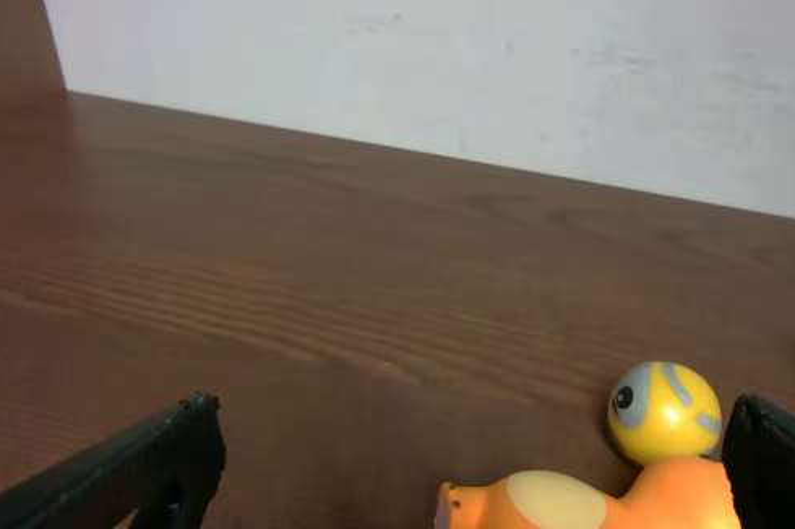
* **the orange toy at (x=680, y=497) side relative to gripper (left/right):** right
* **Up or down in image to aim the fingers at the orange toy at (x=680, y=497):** down
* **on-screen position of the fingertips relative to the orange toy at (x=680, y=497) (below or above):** above
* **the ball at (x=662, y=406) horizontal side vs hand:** right
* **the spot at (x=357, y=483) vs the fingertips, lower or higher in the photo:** lower
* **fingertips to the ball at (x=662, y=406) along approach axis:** 0.13 m
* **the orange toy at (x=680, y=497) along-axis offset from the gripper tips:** 0.07 m
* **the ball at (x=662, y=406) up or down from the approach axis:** down
